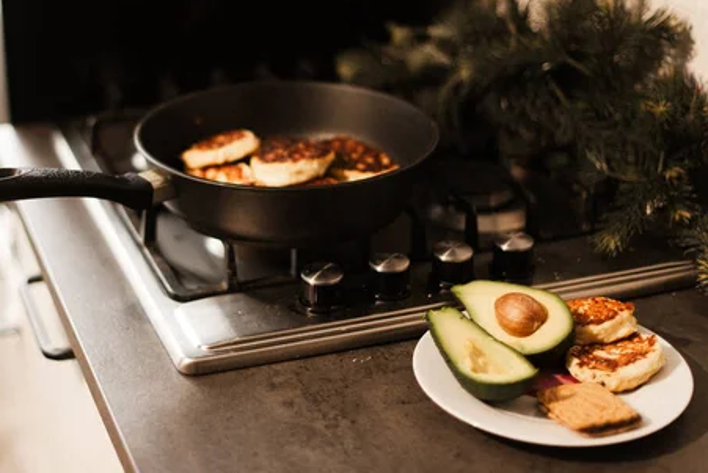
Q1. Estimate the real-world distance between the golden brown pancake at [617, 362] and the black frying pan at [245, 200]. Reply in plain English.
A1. Roughly 0.33 m in a straight line.

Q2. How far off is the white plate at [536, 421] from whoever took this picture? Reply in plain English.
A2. Depth: 1.28 m.

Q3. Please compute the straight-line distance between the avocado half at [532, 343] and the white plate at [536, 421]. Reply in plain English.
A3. Estimated: 0.06 m.

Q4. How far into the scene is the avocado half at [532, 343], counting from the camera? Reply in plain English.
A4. 1.31 m.

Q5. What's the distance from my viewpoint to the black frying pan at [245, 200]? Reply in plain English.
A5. That's 1.43 m.

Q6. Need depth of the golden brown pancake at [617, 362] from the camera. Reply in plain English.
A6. Looks like 1.31 m.

